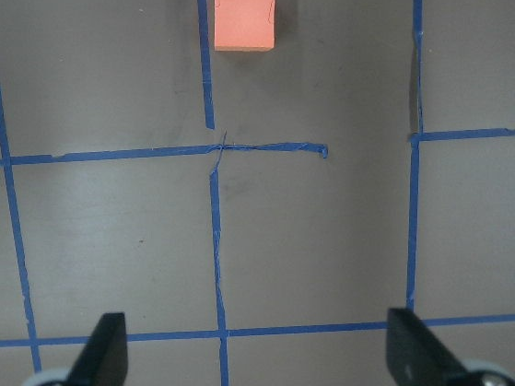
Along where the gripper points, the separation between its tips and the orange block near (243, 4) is 27.8 centimeters.
